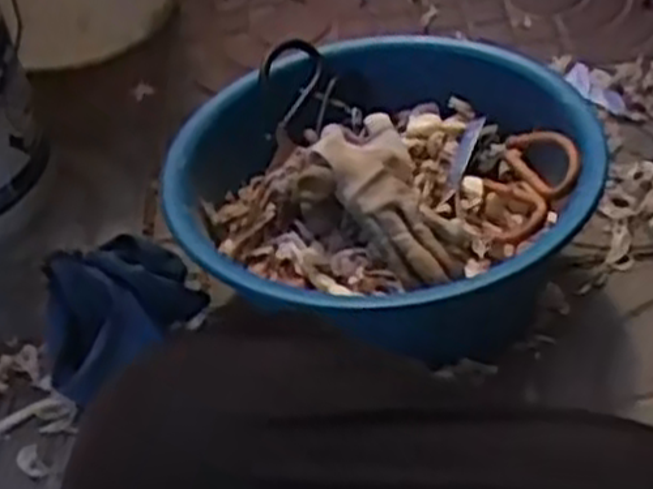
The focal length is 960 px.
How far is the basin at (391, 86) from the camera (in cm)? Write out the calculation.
Edges: (160, 193), (603, 193)
Real size ≈ 37.0 cm
Size in the image = 603 - 160 = 443 px
Distance = focal length · real size / size in the image = 960 · 37.0 / 443 = 80.2 cm
